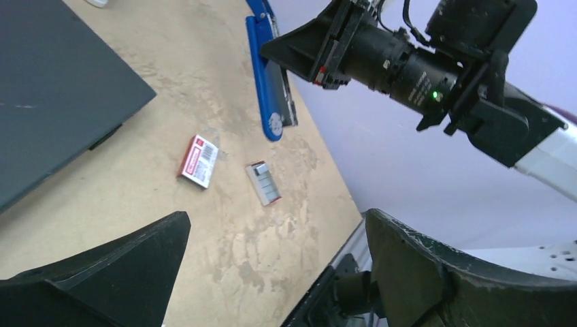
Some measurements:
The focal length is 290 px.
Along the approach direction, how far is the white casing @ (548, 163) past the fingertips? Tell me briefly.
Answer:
About 100 mm, forward only.
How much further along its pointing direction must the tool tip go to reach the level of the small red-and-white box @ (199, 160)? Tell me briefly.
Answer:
Roughly 176 mm ahead of the tips.
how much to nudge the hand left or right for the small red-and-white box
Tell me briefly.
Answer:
Best guess: 112 mm left.
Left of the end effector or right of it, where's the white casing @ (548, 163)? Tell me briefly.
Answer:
Right.
